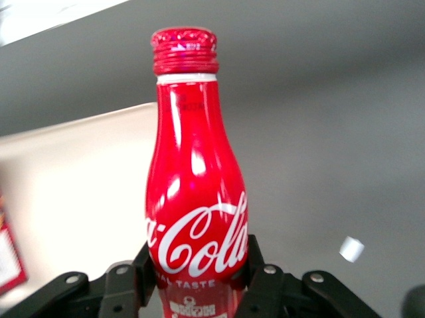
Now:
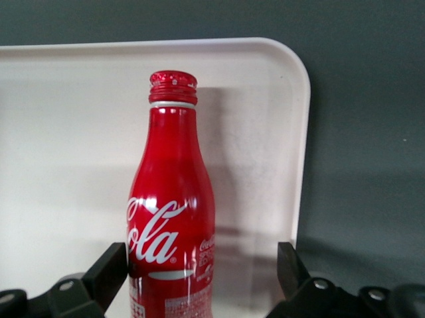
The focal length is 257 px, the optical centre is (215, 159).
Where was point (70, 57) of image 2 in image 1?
[59, 126]
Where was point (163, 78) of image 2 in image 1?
moved
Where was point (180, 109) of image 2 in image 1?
moved
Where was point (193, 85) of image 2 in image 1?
moved
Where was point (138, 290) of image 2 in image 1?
moved
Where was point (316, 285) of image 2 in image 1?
on the gripper
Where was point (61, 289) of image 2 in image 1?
on the gripper
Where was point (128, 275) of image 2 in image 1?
on the gripper
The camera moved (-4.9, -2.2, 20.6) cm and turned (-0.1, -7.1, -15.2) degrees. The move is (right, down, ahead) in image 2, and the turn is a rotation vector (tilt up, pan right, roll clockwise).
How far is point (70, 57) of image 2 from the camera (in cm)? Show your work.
In image 1: (59, 126)
Lens distortion: small
Without the rotation = (59, 126) rotated by (0.1, 7.1, 15.2) degrees = (112, 94)
Parallax in x = 112 − 70 = 42 px
Pixels from centre = 112 − 215 = -103 px
Depth = (focal length × move right − pixels from centre × move ahead) / parallax = (257 × (-4.9) − (-103) × 20.6) / 42 = (-1259.3 − (-2121.8)) / 42 = 862.5 / 42 = 20.5 cm
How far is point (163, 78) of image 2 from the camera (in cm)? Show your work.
In image 1: it moved, so can't triangulate
Depth by eye ≈ 13.9 cm
